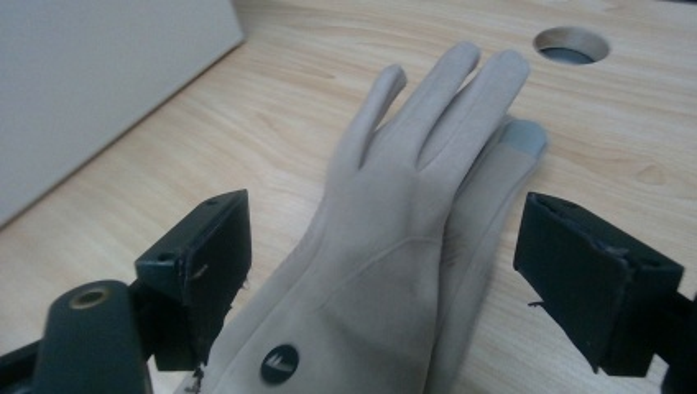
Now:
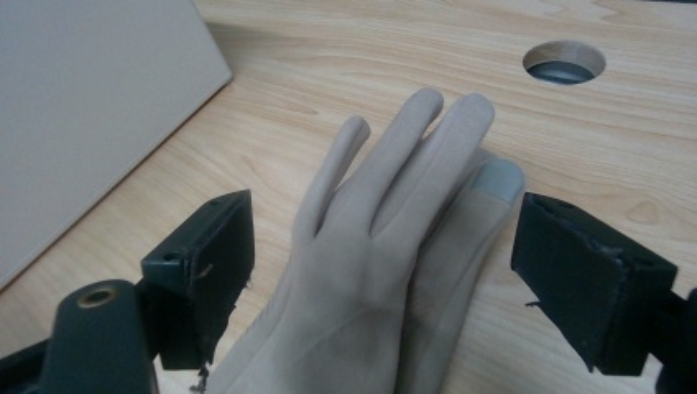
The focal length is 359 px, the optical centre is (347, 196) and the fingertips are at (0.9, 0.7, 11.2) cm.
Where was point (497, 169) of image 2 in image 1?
[521, 128]
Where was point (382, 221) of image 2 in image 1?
[428, 157]
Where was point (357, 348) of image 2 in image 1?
[404, 275]
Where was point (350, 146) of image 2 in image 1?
[391, 91]
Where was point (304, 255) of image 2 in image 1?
[349, 186]
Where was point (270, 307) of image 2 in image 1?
[304, 245]
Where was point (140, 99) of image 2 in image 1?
[153, 47]
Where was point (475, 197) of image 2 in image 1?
[503, 151]
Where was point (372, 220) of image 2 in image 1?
[418, 155]
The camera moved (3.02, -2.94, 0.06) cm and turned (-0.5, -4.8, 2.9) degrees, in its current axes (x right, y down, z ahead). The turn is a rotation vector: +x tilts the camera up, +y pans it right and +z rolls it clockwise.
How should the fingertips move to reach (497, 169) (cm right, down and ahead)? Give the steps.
Same point in image 1: (521, 128)
Lens distortion: small
With the camera's turn undone = (521, 128) rotated by (0.5, 4.8, -2.9) degrees = (556, 112)
Shift in x = 556 − 497 = 59 px
Pixels from centre = 556 − 347 = 209 px
Depth = (focal length × move right − pixels from centre × move ahead) / shift = (359 × 3.02 − 209 × 0.06) / 59 = (1084.18 − 12.54) / 59 = 1071.64 / 59 = 18.2 cm
Right of the camera = (x − centre x) × depth / focal length = (497 − 347) × 18.2 / 359 = 7.6 cm
Down from the camera = (y − centre y) × depth / focal length = (169 − 196) × 18.2 / 359 = -1.4 cm
Offset = (right, down, depth) − fingertips = (7.6, -1.4, 18.2) − (0.9, 0.7, 11.2) = (6.7, -2.1, 7.0) cm
Between the fingers? no
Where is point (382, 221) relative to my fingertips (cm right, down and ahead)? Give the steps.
Same point in image 1: (428, 157)
Lens distortion: small
With the camera's turn undone = (428, 157) rotated by (0.5, 4.8, -2.9) degrees = (458, 148)
Shift in x = 458 − 382 = 76 px
Pixels from centre = 458 − 347 = 111 px
Depth = (focal length × move right − pixels from centre × move ahead) / shift = (359 × 3.02 − 111 × 0.06) / 76 = (1084.18 − 6.66) / 76 = 1077.52 / 76 = 14.2 cm
Right of the camera = (x − centre x) × depth / focal length = (382 − 347) × 14.2 / 359 = 1.4 cm
Down from the camera = (y − centre y) × depth / focal length = (221 − 196) × 14.2 / 359 = 1.0 cm
Offset = (right, down, depth) − fingertips = (1.4, 1.0, 14.2) − (0.9, 0.7, 11.2) = (0.5, 0.3, 3.0) cm
Between the fingers? no
